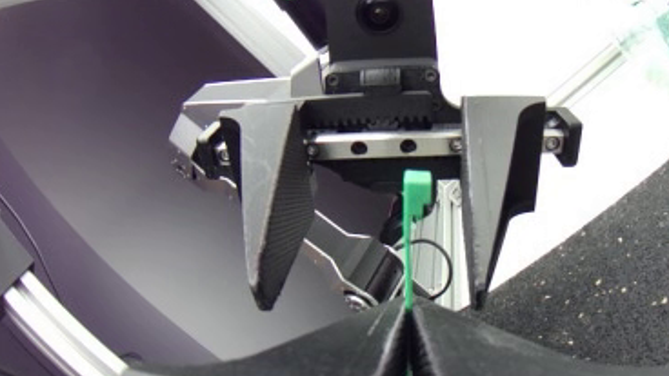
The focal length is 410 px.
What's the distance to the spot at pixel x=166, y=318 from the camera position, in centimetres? 134.0 cm.
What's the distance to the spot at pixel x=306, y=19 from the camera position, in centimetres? 24.6 cm.
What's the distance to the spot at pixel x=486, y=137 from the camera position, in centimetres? 12.3 cm.
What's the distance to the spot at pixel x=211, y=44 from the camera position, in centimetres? 188.6 cm.
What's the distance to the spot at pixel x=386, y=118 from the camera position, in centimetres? 16.5 cm.
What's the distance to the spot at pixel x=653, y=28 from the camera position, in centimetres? 30.7 cm.
